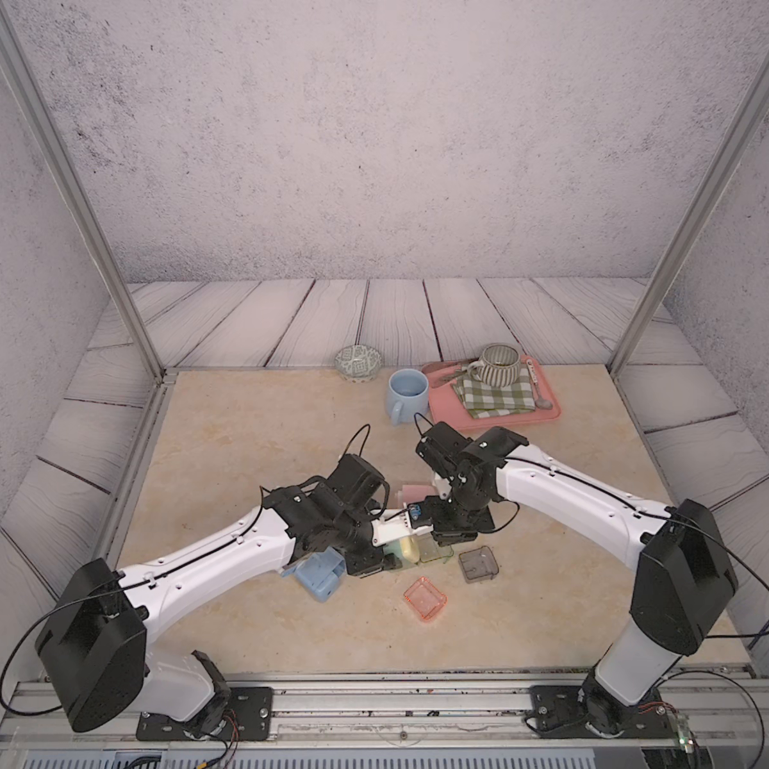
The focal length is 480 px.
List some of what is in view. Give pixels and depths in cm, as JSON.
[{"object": "green checkered cloth", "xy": [480, 400], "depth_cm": 114.7}, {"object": "red transparent tray", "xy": [421, 595], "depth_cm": 87.0}, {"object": "metal spoon", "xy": [543, 405], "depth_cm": 114.4}]
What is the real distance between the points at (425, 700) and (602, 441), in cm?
67.5
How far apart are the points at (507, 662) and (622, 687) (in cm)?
21.6
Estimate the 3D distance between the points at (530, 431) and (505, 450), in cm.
55.5
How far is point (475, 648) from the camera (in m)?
0.809
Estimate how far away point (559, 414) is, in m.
1.130
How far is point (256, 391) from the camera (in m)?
1.197
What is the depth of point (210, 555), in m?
0.492
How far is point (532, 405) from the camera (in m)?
1.137
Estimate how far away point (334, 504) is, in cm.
62.2
